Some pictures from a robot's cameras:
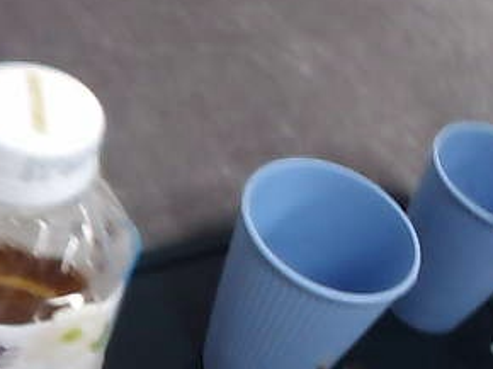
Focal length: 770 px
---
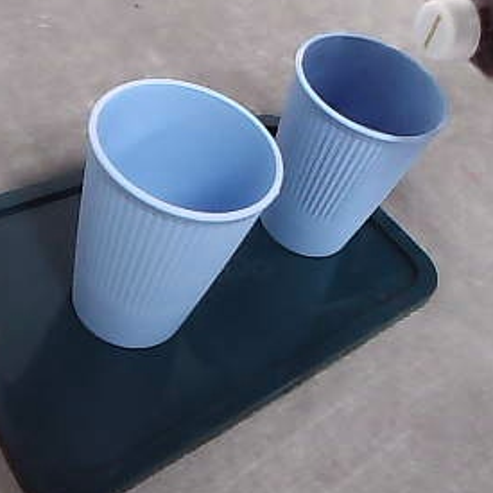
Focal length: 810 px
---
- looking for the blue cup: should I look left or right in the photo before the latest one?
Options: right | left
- right
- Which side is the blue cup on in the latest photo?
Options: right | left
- right
